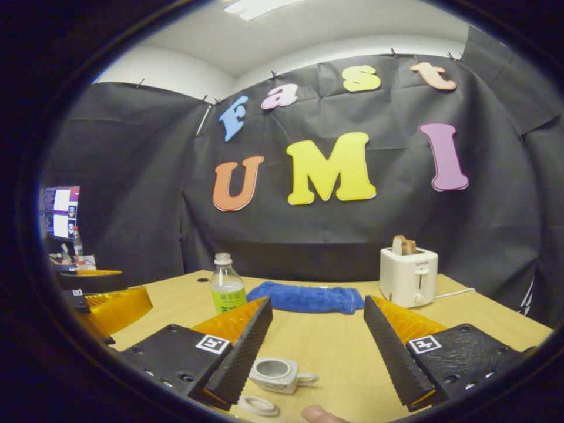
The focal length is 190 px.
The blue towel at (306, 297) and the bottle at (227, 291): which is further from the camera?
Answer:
blue towel
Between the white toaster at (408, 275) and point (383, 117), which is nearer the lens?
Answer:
white toaster at (408, 275)
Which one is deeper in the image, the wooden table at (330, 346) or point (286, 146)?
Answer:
point (286, 146)
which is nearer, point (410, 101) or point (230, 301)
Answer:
point (230, 301)
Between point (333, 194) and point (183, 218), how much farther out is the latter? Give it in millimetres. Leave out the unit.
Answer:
345
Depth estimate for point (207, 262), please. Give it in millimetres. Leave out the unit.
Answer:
1021
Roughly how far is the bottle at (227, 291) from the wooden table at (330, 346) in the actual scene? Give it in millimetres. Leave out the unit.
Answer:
238
